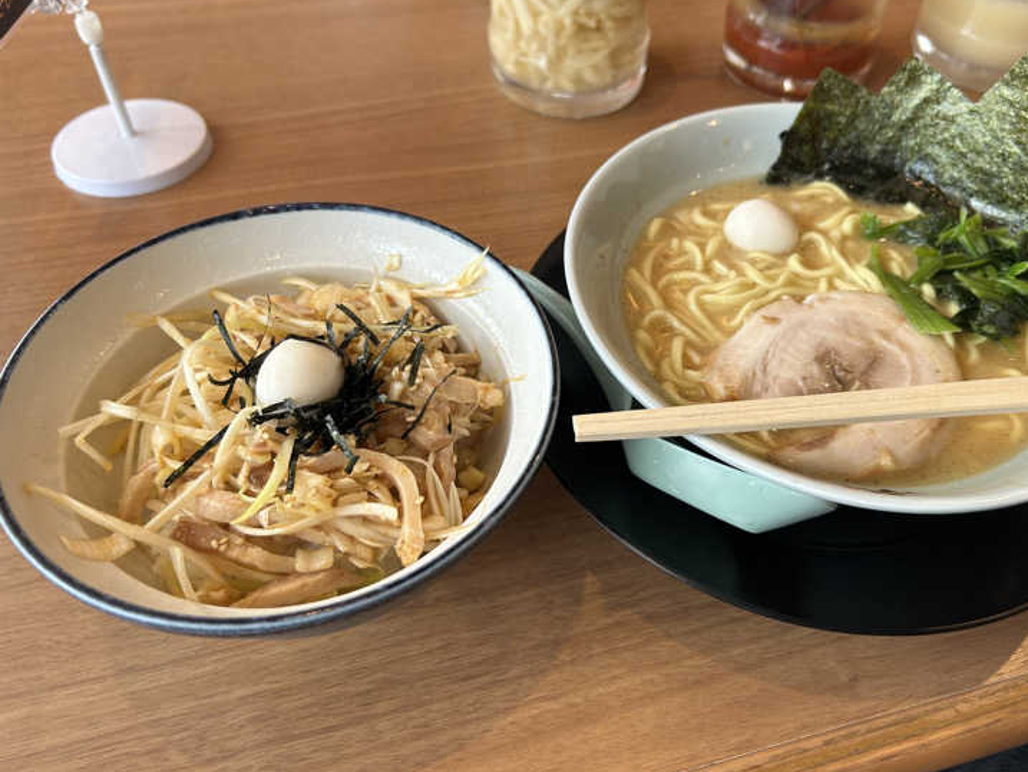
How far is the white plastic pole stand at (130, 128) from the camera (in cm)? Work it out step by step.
Endpoints: (93, 10), (93, 197)
Real size ≈ 9.4 cm
Size in pixels = 197 - 10 = 187 px
Focal length ≈ 890 px
Distance = focal length × real size / size in pixels = 890 × 9.4 / 187 = 44.7 cm
